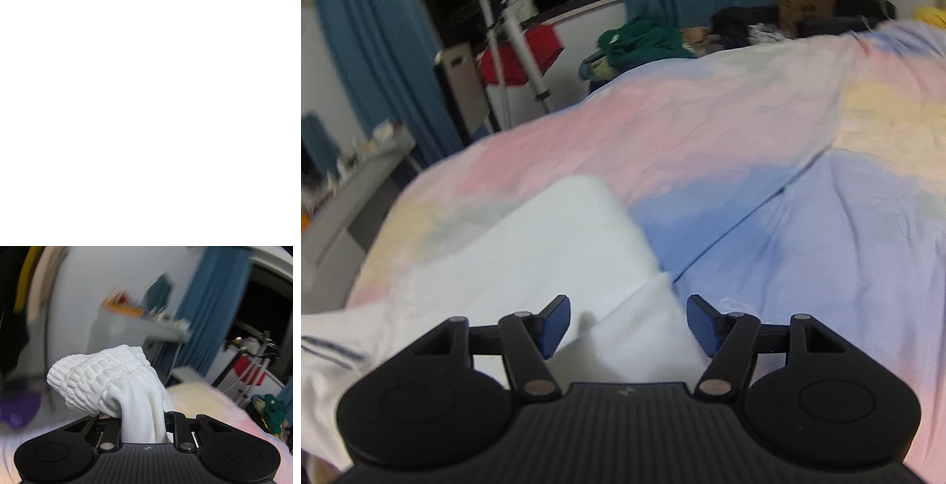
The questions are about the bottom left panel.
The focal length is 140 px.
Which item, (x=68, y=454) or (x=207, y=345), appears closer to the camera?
(x=68, y=454)

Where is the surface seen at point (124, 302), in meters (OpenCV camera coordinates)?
(-0.202, -0.610, 1.044)

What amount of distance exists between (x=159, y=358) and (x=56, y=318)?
166.1 centimetres

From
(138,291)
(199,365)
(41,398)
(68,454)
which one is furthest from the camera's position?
(199,365)

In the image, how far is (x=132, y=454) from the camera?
0.056 m

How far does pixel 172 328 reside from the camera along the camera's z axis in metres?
1.430

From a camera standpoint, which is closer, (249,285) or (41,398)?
(41,398)

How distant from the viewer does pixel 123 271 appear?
99.4 cm

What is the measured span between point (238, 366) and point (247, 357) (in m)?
0.144

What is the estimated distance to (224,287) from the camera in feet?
4.436

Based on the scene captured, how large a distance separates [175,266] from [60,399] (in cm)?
200.6

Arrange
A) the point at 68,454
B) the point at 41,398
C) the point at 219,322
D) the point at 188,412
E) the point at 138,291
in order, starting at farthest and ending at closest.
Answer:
the point at 219,322, the point at 138,291, the point at 41,398, the point at 188,412, the point at 68,454

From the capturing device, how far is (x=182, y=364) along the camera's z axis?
1.981 metres

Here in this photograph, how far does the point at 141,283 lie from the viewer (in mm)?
1208

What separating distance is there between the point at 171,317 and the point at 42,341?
4.916ft

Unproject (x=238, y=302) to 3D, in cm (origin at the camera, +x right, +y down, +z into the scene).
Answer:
(120.0, -95.1, 133.3)

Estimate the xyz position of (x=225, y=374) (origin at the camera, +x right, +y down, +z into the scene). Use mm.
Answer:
(609, 1, 958)

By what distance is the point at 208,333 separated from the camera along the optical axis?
1.660 metres

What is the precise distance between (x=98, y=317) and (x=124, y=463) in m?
1.190

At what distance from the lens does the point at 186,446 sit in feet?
0.198

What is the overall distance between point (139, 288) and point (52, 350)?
1.053 meters

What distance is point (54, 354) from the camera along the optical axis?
1.028 meters

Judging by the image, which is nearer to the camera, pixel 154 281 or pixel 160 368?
pixel 154 281
